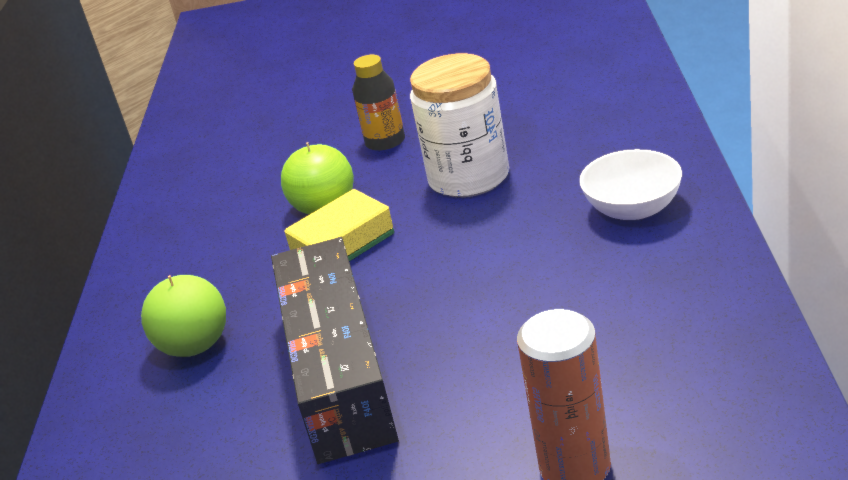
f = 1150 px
the bottle at (377, 104) depth estimate - 1265 mm.
farther of the box at (331, 352) and the sponge at (346, 221) - The sponge.
distance from camera to the spot at (482, 479) - 861 mm.
estimated 3D distance, the bottle at (377, 104) to the box at (331, 352) - 428 mm.
